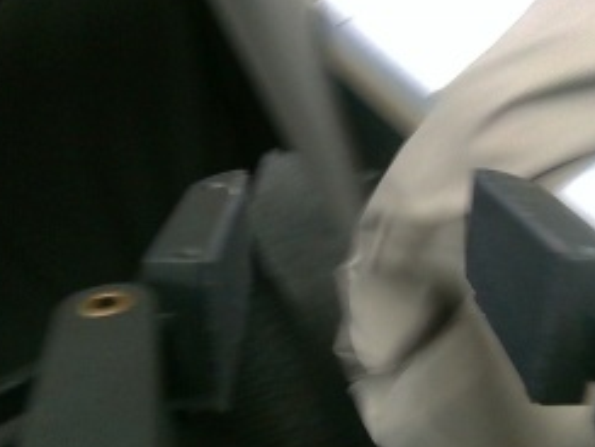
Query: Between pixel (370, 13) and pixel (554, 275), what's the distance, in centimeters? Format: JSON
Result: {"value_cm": 13.2}
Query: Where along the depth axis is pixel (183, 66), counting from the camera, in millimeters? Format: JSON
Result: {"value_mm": 277}
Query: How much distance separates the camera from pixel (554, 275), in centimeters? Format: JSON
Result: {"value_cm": 7.5}
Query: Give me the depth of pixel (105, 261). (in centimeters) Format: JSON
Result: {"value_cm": 24.7}
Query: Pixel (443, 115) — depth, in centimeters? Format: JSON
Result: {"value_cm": 14.7}
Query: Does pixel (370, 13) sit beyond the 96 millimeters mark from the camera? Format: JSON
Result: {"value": true}
